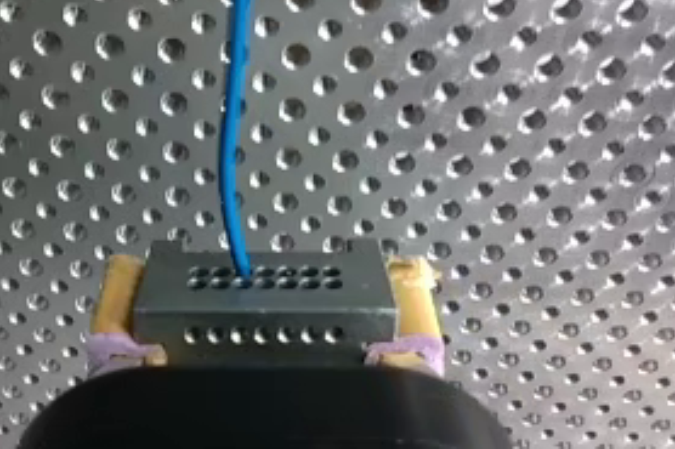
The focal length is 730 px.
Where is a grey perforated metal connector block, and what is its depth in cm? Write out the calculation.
Location: (299, 314)
Edges: (137, 302), (392, 302)
Size in the image = 392 − 137 = 255 px
True size ≈ 3.8 cm
Distance from the camera = focal length × true size / size in the image = 730 × 3.8 / 255 = 10.9 cm
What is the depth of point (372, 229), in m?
0.27
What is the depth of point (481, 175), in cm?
25.7
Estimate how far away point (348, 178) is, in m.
0.26
